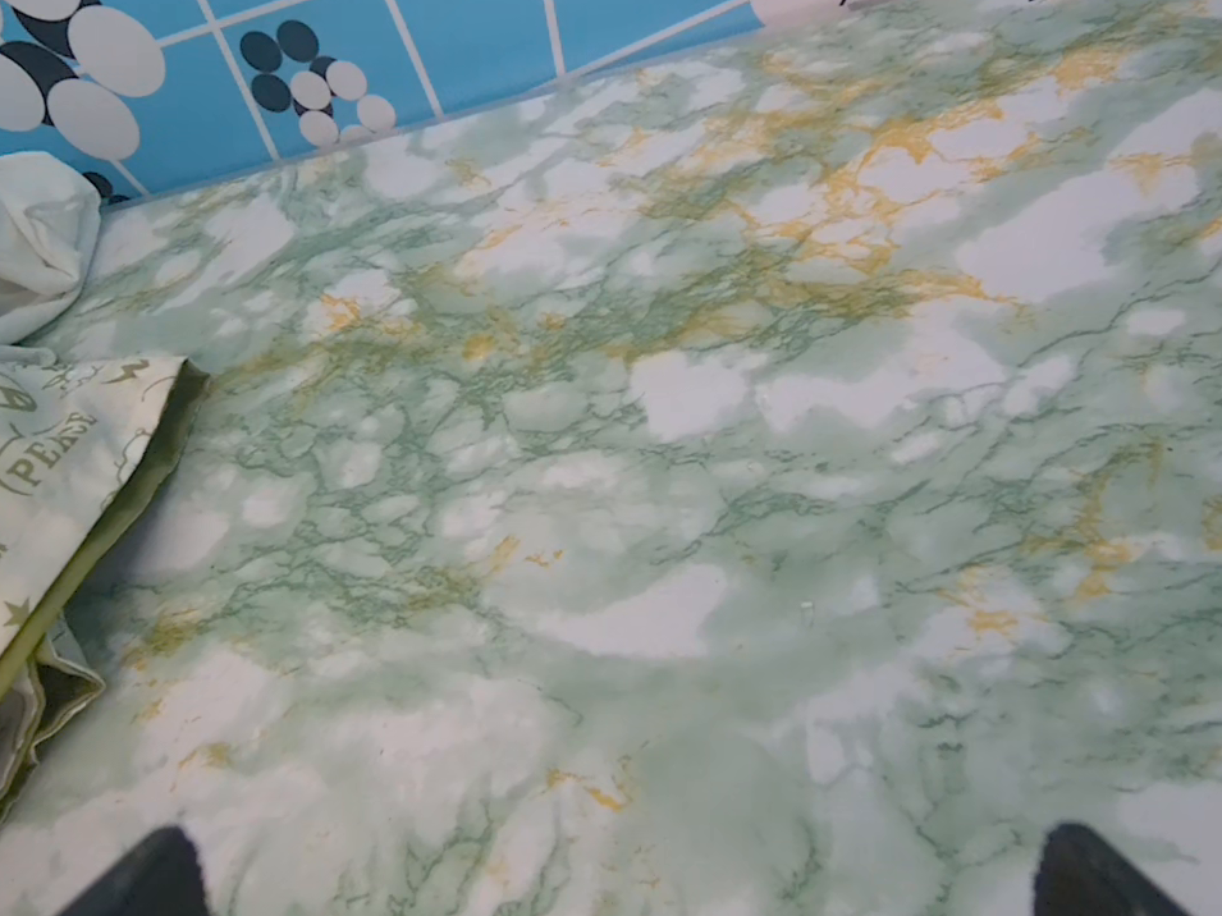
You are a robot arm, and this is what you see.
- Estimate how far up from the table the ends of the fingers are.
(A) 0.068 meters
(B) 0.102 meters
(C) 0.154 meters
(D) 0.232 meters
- C
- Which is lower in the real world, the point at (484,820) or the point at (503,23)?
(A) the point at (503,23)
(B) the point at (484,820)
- B
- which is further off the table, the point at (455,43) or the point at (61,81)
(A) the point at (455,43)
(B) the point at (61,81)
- B
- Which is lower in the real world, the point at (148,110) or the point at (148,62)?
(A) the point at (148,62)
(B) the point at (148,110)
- B
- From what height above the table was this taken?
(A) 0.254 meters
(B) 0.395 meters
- A
